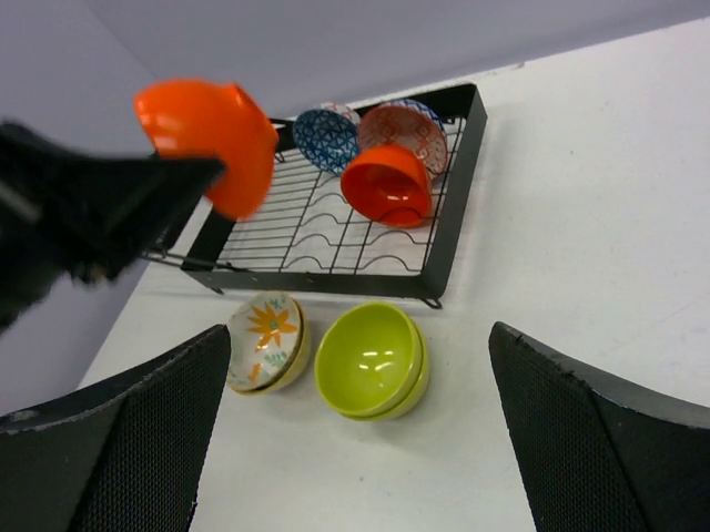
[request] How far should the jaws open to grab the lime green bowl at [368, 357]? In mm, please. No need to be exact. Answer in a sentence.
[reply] Width-wise, the lime green bowl at [368, 357] comes in at 111 mm.
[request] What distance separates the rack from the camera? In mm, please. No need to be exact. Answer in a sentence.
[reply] In this image, the depth of the rack is roughly 634 mm.
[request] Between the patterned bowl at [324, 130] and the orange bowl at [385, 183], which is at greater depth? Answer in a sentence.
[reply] Of the patterned bowl at [324, 130] and the orange bowl at [385, 183], the one farther from the camera is the patterned bowl.
